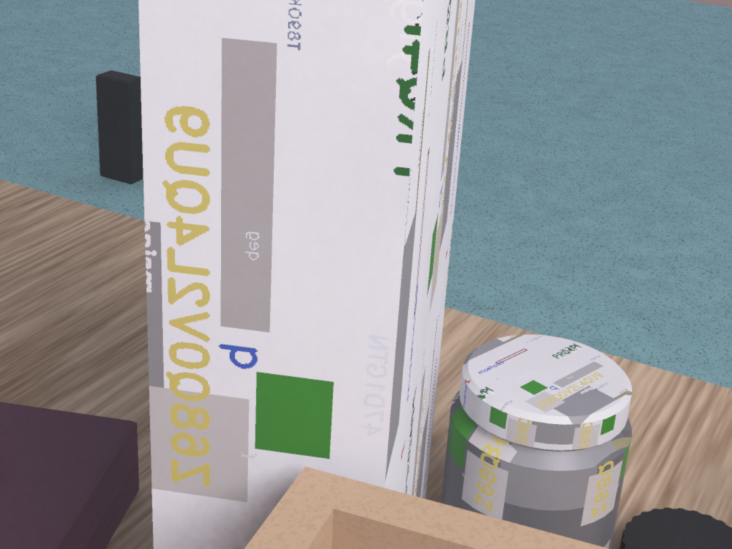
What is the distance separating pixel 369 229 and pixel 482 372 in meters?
0.213

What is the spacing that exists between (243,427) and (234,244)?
45 mm

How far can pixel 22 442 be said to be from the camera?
481mm

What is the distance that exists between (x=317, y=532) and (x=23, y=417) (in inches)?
11.64

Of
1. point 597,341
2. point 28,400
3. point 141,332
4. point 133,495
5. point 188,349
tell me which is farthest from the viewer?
point 597,341

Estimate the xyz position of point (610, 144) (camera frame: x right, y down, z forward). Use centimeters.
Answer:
(60.2, -31.9, 285.1)

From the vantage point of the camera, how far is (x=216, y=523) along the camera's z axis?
271 mm

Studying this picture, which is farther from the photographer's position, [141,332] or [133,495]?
[141,332]

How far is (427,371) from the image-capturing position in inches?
15.28

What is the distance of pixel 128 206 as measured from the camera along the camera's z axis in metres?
2.334

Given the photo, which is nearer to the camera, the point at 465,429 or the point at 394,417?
the point at 394,417

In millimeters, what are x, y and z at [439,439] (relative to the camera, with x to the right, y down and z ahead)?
(36, 81, 571)

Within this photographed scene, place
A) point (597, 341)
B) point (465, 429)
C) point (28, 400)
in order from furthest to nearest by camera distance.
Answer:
point (597, 341) > point (28, 400) > point (465, 429)

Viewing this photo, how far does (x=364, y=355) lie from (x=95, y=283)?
0.483m

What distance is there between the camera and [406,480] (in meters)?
0.340

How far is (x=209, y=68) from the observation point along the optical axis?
0.734 feet

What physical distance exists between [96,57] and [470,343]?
9.236 feet

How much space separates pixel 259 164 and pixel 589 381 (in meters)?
0.239

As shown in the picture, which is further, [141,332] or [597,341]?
[597,341]

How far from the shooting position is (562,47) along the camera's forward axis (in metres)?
3.680

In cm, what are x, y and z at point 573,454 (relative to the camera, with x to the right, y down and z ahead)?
(7.5, 6.5, 42.0)

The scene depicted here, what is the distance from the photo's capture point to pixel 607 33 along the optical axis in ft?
12.723

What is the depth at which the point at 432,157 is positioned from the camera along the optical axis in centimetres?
28.7
